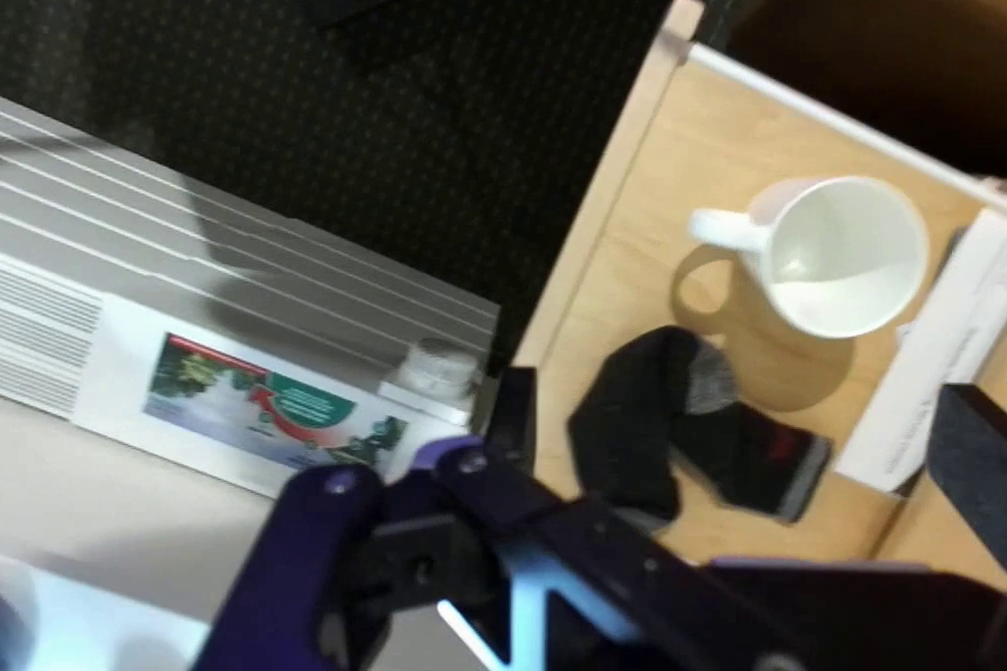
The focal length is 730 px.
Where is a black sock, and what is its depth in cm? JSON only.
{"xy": [629, 423], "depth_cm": 49.4}
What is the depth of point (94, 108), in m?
1.132
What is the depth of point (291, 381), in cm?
60.4
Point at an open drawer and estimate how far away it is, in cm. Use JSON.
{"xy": [657, 154], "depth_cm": 48.2}
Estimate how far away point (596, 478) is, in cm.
50.9
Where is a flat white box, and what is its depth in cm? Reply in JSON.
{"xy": [946, 353], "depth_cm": 50.8}
